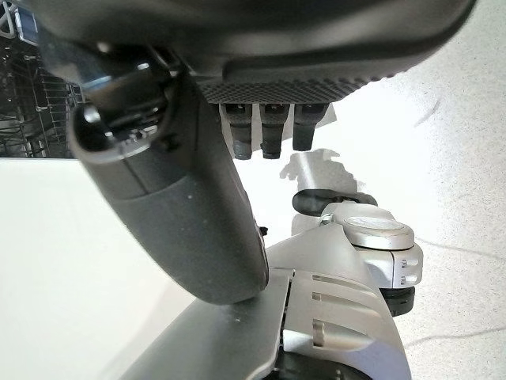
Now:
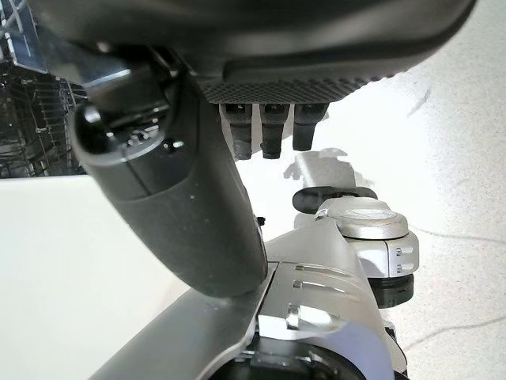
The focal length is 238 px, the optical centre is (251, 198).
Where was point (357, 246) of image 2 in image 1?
[363, 255]
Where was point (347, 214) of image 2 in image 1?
[353, 221]
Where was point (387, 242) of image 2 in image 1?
[393, 253]
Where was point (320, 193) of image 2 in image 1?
[320, 195]
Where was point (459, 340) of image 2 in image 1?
[445, 350]
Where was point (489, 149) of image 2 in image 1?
[492, 166]
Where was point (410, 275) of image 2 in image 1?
[412, 287]
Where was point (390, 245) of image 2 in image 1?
[396, 256]
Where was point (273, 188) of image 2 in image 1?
[273, 187]
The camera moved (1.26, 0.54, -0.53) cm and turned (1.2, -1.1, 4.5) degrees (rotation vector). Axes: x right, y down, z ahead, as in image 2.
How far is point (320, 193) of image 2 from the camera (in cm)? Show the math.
In image 1: (320, 195)
Lens distortion: small
Without the rotation = (320, 195) rotated by (-1.2, 1.1, -4.5) degrees = (325, 194)
Disparity in x = 325 - 320 = 5 px, too small to triangulate
Depth ≈ 63.6 cm
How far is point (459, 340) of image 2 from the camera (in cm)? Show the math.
In image 1: (445, 350)
Lens distortion: small
Without the rotation = (445, 350) rotated by (-1.2, 1.1, -4.5) degrees = (467, 343)
Disparity in x = 467 - 459 = 8 px, too small to triangulate
Depth ≈ 58.2 cm
